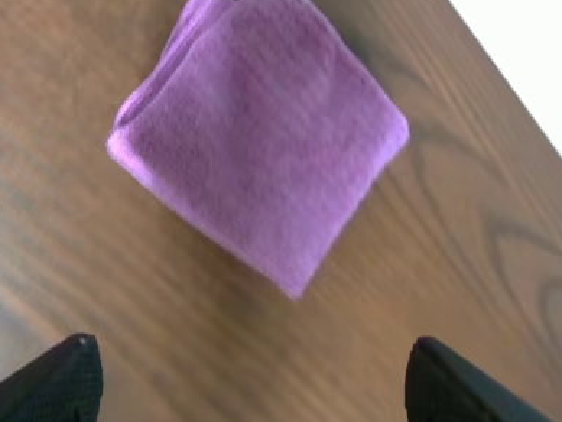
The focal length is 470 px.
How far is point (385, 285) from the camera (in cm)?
33.5
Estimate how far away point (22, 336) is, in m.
0.236
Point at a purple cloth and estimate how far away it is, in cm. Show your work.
Position in the image: (260, 133)
Edge pixels: (164, 48), (363, 195)
Apparent size = √((363 − 164)² + (195 − 48)²) = 247 px
Real size ≈ 14.0 cm
Distance from the camera = focal length × real size / apparent size = 470 × 14.0 / 247 = 26.6 cm
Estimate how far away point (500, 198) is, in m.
0.384
